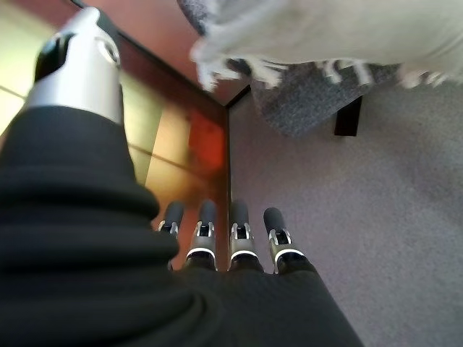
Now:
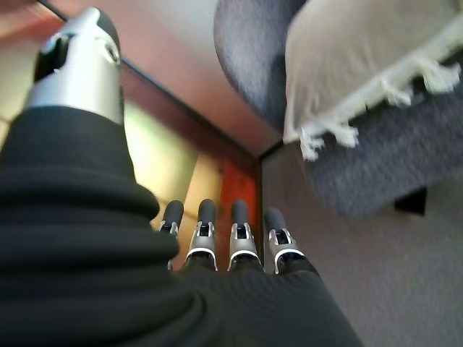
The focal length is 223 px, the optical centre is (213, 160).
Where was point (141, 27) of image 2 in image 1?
out of view
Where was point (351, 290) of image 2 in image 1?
[298, 202]
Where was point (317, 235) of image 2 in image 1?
[274, 166]
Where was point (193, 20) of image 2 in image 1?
out of view
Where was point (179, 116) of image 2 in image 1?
[141, 62]
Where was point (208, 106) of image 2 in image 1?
[171, 52]
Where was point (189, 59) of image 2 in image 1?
out of view
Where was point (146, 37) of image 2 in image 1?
out of view
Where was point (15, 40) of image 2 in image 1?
out of view
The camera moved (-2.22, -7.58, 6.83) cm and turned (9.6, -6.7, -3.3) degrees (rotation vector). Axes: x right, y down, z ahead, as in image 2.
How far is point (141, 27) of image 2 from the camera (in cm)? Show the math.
Same point in image 1: out of view, so can't triangulate
Estimated depth ≈ 108.3 cm
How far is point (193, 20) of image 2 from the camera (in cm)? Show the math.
Same point in image 1: out of view, so can't triangulate
Estimated depth ≈ 104.3 cm
